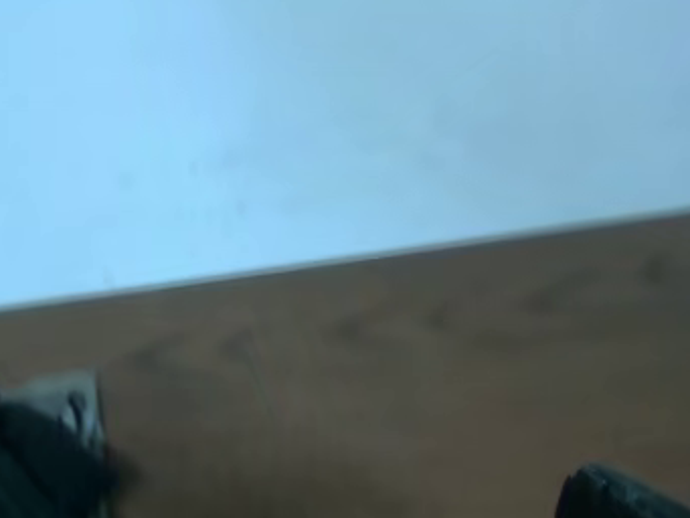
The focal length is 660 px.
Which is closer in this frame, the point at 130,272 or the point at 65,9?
the point at 65,9

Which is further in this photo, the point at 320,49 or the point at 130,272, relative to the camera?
the point at 130,272

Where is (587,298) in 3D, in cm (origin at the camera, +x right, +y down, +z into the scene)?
(24.1, 4.0, 70.2)

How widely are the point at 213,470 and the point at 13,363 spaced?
0.767 feet

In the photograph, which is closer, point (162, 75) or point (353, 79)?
point (162, 75)

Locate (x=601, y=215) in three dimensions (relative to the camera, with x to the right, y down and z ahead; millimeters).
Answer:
(284, -49, 783)

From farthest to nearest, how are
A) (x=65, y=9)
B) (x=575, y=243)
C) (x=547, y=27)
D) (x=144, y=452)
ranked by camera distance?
(x=575, y=243), (x=547, y=27), (x=144, y=452), (x=65, y=9)

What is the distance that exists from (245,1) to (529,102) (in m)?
0.293

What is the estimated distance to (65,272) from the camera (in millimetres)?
639

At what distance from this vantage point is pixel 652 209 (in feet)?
2.615

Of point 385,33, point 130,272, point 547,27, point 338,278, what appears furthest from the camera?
point 338,278

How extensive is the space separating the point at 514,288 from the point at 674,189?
23.2cm

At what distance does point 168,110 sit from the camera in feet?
1.841

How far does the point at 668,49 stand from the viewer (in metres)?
0.664

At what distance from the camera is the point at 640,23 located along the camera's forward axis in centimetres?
63.7

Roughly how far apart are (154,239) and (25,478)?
299 mm

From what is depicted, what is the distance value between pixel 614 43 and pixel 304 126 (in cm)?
29.5

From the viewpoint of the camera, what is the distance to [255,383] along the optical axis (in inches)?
23.41

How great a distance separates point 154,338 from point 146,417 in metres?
0.093

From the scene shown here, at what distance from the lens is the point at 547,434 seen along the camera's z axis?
0.573m

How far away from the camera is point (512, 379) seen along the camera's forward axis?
0.617 m

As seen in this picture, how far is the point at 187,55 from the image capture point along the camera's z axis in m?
0.537

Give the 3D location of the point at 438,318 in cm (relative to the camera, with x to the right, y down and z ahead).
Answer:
(8.9, 5.9, 67.1)
